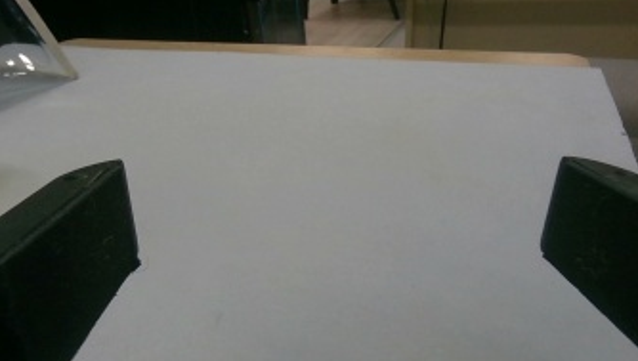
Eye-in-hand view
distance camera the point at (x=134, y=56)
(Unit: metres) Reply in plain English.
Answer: I'd estimate 0.525 m.
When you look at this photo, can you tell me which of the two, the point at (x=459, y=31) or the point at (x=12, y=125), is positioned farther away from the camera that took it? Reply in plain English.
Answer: The point at (x=459, y=31), by depth.
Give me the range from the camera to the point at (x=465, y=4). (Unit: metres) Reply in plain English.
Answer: 1.362 m, roughly.
